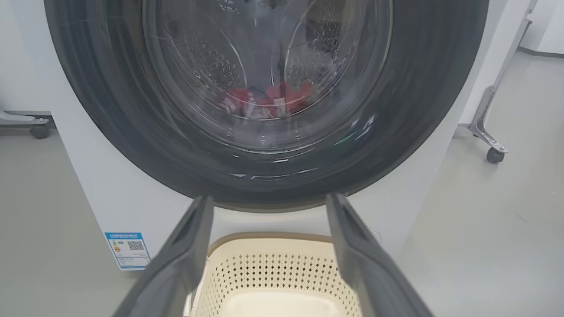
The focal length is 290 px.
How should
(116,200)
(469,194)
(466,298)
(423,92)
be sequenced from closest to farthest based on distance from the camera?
(423,92) → (116,200) → (466,298) → (469,194)

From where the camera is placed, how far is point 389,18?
0.35 m

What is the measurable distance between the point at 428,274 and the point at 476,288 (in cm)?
9.4

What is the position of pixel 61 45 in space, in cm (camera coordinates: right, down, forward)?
(-22.9, -11.8, 27.9)

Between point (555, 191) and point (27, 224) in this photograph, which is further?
point (555, 191)

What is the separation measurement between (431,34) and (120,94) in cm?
36.1

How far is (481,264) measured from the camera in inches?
26.25

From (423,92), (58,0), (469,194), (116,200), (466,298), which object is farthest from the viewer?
(469,194)

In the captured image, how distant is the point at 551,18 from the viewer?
7.898 ft

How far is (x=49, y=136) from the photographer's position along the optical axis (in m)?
0.96

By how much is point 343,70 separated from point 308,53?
0.06 m

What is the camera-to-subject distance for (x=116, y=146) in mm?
359

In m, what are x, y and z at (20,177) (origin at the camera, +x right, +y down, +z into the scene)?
(-0.755, 0.055, 0.774)

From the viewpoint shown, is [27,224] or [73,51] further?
[27,224]

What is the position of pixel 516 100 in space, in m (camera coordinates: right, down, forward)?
(1.270, -0.316, 1.609)

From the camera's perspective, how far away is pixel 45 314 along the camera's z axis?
47.7 cm

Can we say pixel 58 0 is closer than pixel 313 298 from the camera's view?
Yes

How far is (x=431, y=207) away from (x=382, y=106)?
0.56 metres

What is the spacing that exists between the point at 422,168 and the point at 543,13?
303.0 centimetres

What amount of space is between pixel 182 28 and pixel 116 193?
26.6cm

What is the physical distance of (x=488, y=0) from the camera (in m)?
0.29

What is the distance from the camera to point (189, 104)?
38.9 cm

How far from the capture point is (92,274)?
0.55m
